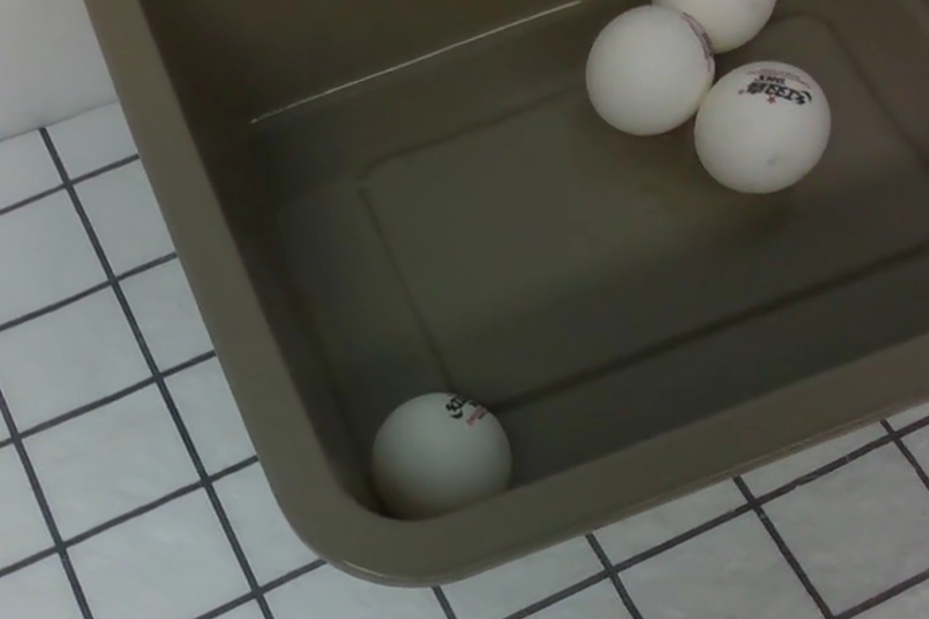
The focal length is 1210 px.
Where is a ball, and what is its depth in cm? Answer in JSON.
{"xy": [441, 448], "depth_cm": 34.7}
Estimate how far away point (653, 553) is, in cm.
35.7
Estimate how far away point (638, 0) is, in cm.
42.9
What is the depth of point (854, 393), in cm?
27.7
